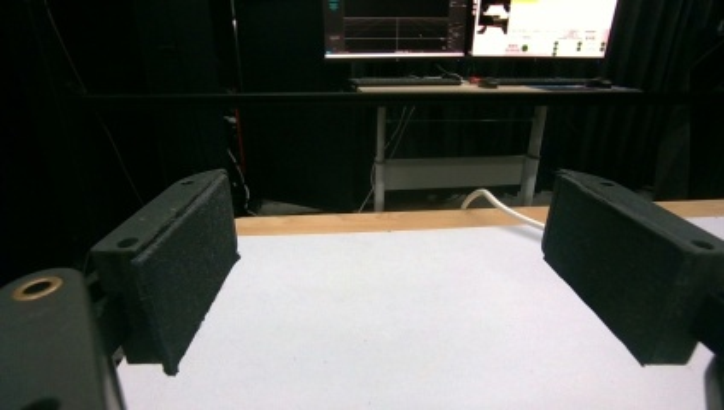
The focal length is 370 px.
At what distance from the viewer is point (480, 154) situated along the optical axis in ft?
7.588

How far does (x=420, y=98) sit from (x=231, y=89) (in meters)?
1.260

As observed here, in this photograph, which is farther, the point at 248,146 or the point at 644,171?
the point at 644,171

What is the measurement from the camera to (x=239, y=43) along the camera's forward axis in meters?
1.920

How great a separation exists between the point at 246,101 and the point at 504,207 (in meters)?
0.827

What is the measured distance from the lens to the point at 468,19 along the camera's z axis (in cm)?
162.5

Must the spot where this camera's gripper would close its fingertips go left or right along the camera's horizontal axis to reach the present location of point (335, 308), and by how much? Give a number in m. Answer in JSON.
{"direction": "left", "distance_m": 0.031}

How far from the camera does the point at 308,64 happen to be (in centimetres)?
187.1

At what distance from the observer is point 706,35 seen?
219.1 centimetres

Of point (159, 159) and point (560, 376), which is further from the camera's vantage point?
point (159, 159)

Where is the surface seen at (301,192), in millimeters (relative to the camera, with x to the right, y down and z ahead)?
(-346, -75, 2109)

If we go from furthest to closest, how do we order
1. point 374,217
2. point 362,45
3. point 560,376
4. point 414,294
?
point 362,45 > point 374,217 > point 414,294 > point 560,376

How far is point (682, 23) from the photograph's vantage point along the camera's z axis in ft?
7.212

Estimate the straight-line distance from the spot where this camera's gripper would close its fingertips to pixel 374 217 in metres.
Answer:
0.371

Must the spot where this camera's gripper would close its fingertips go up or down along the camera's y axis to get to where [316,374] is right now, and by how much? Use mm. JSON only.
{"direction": "down", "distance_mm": 102}

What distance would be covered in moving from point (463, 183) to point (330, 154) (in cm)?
71.3

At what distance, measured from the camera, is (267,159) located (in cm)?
210.6

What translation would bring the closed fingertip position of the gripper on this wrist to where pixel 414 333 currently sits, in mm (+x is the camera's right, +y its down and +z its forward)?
(27, 88, 149)

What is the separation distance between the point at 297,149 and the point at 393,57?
0.709m

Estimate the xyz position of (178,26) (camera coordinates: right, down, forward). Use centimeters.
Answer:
(-63.4, -61.7, 126.9)

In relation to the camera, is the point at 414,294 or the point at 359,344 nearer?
the point at 359,344

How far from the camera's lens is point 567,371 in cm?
22.9

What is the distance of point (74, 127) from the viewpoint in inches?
41.54

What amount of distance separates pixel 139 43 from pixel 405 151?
148.4cm

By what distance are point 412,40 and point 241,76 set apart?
94.2cm

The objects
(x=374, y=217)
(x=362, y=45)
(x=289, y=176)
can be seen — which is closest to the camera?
(x=374, y=217)

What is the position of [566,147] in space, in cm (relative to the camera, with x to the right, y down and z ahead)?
(135.0, -38.2, 244.6)
